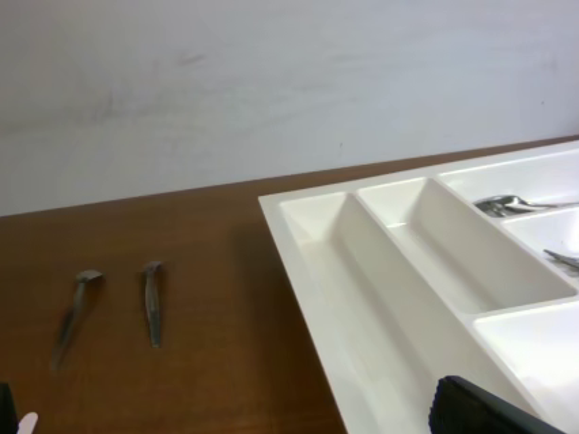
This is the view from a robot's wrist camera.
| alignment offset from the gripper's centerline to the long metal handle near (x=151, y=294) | 0.07 m to the left, 0.16 m down |
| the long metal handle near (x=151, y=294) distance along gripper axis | 0.29 m |
